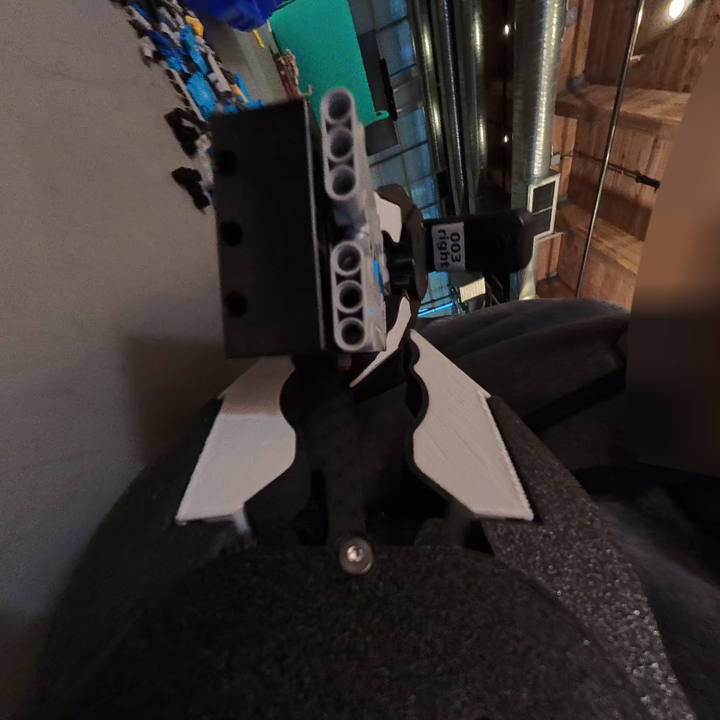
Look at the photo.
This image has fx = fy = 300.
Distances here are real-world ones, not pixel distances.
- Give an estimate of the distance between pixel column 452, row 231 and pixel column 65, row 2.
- 25.3 centimeters
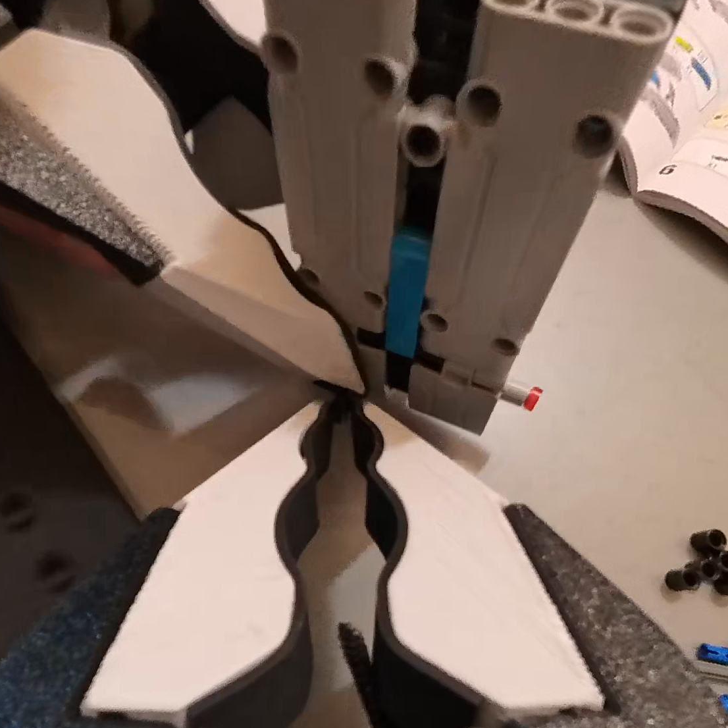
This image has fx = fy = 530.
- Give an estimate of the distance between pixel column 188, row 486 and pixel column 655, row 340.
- 18.8 centimeters
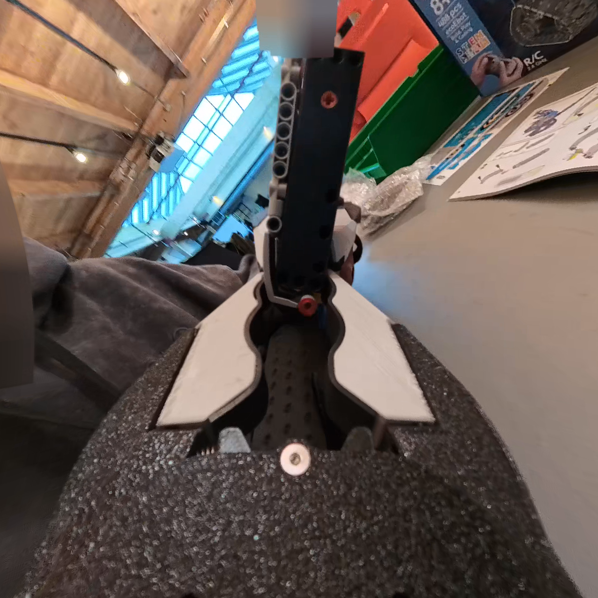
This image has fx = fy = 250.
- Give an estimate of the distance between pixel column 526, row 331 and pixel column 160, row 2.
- 519.3 centimeters
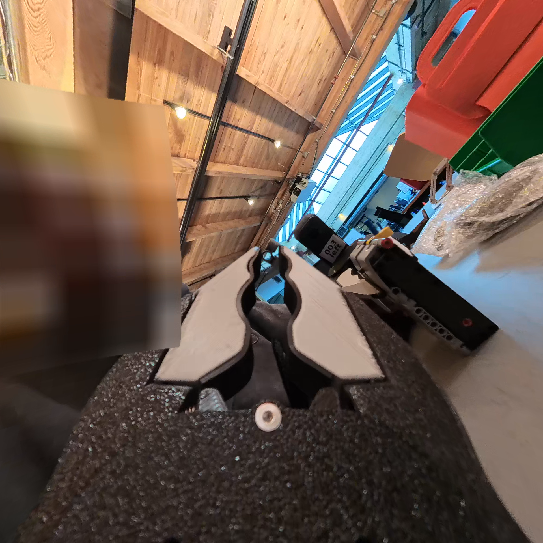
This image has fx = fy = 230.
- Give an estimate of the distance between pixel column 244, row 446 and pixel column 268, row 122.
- 477.1 centimeters
